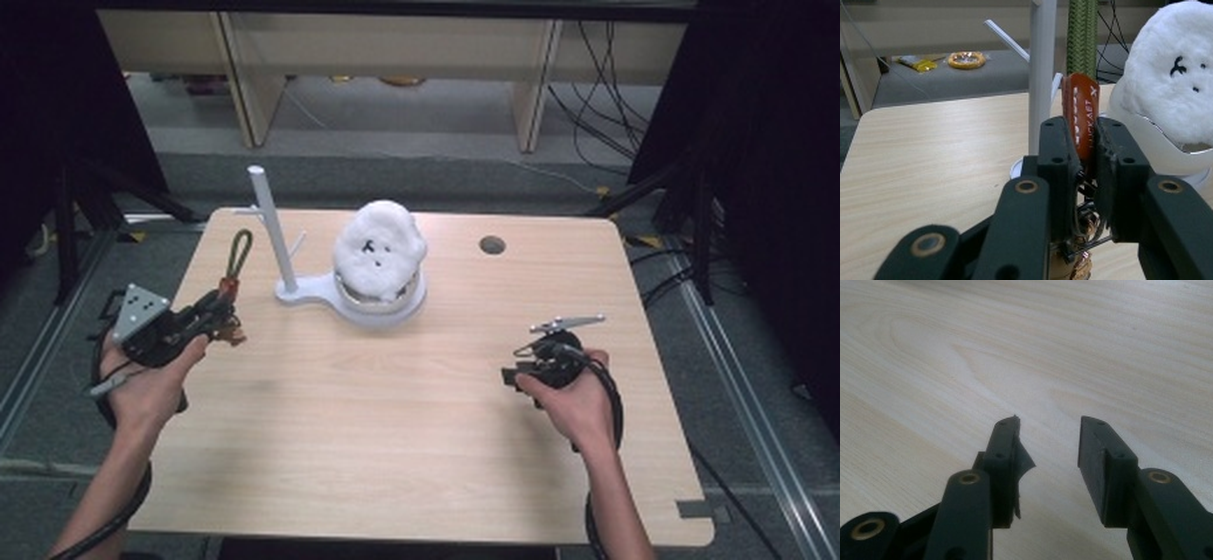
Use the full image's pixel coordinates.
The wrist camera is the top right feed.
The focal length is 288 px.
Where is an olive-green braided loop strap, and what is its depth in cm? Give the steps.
Pixel: (1082, 18)
Edges: (1069, 21), (1096, 21)
Span in the image = 1096 − 1069 = 27 px
Actual span ≈ 1.3 cm
Distance = focal length × actual span ÷ span in the image = 288 × 1.3 ÷ 27 = 13.9 cm
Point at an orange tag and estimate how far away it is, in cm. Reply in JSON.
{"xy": [1080, 116], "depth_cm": 11.4}
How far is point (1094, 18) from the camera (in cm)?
13.8
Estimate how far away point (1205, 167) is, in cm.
28.3
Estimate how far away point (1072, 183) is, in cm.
8.2
